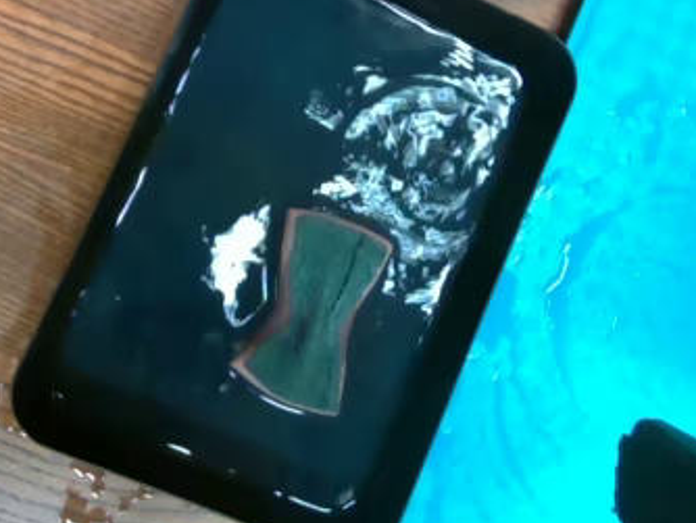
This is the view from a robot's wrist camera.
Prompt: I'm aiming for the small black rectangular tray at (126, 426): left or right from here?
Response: My answer: left.

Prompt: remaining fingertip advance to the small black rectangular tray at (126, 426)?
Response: 7.2 inches forward.

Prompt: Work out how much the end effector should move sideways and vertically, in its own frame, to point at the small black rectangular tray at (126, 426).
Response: Move the gripper 3.2 inches left and 6.7 inches down.

